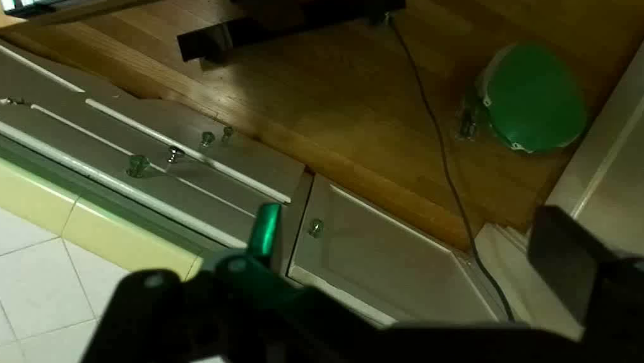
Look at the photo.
depth of pixel column 176, row 24: 1.37 m
pixel column 620, row 198 depth: 1.10 m
pixel column 227, row 334 z-depth: 0.12 m
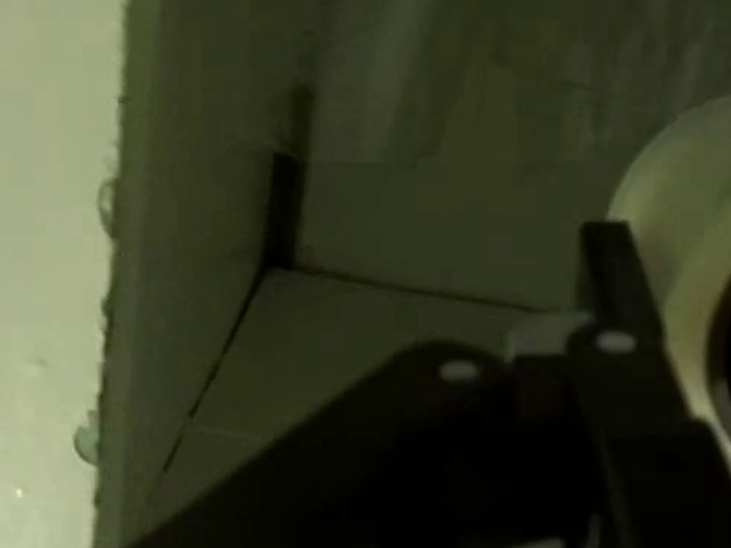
depth of pixel column 655, row 486: 0.09 m
pixel column 11, row 303 depth: 0.22 m
pixel column 241, row 454 z-depth: 0.42 m
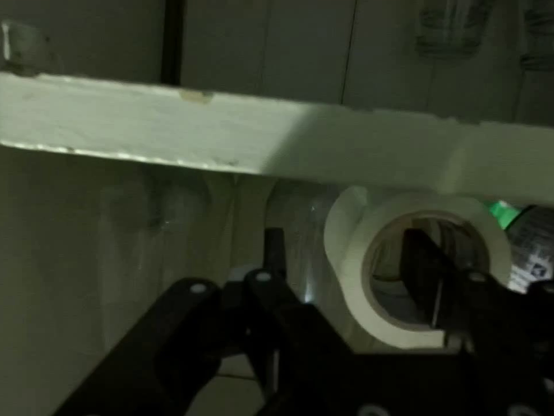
depth of pixel column 170, row 118: 0.11 m
pixel column 201, row 86 depth: 0.41 m
pixel column 405, row 62 z-depth: 0.38 m
